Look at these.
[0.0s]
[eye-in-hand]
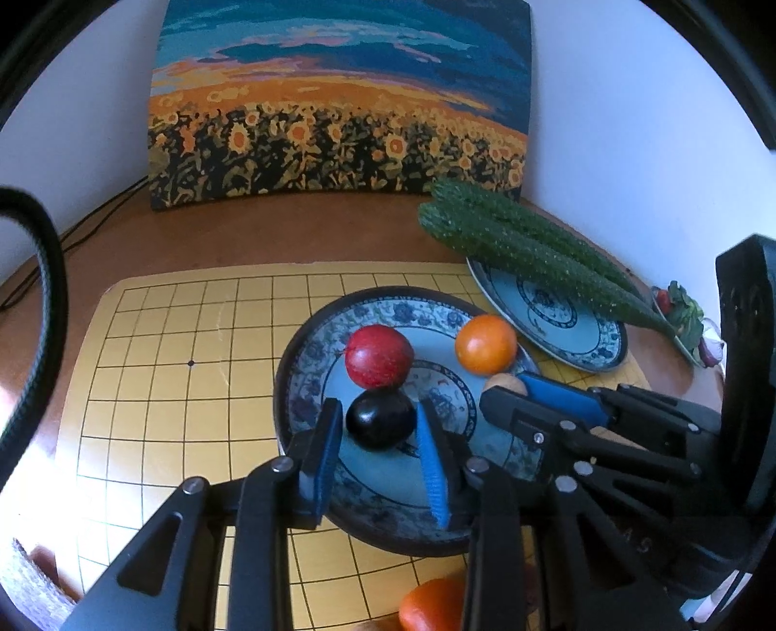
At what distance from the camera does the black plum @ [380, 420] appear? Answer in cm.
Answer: The black plum @ [380, 420] appears at a camera distance of 11.5 cm.
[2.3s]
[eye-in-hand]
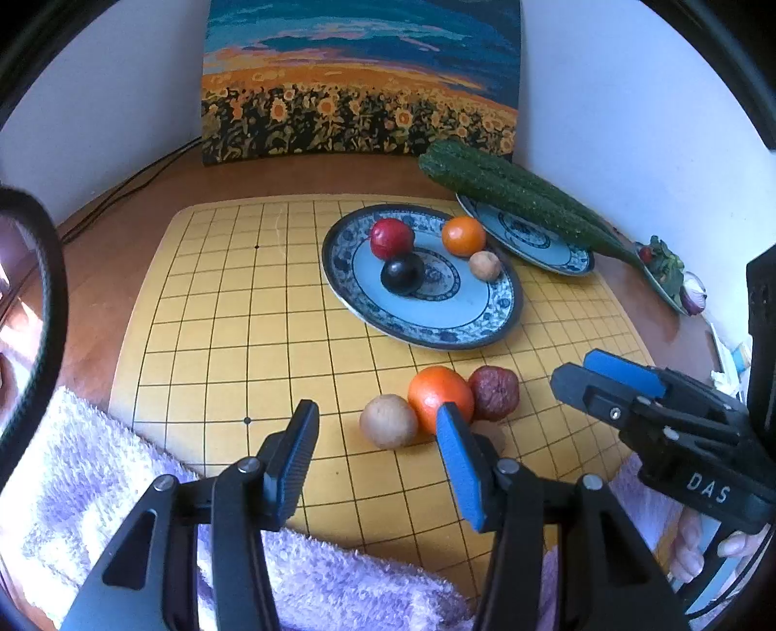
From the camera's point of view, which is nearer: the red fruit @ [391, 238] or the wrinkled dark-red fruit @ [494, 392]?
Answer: Of the red fruit @ [391, 238] and the wrinkled dark-red fruit @ [494, 392], the camera is closer to the wrinkled dark-red fruit.
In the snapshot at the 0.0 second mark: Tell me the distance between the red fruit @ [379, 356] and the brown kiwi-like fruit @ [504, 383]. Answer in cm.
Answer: The segment joining the red fruit @ [379, 356] and the brown kiwi-like fruit @ [504, 383] has a length of 6.4 cm.
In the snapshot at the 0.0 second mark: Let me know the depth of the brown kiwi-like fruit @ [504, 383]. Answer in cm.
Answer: The distance between the camera and the brown kiwi-like fruit @ [504, 383] comes out to 13.5 cm.
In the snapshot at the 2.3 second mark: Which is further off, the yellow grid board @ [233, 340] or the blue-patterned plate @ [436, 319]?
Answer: When the yellow grid board @ [233, 340] and the blue-patterned plate @ [436, 319] are compared by camera distance, the farther is the blue-patterned plate.
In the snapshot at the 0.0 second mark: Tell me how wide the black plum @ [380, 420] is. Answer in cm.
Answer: The black plum @ [380, 420] has a width of 2.9 cm.
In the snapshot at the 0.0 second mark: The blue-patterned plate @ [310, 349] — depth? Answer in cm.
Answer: The camera depth at the blue-patterned plate @ [310, 349] is 14.9 cm.
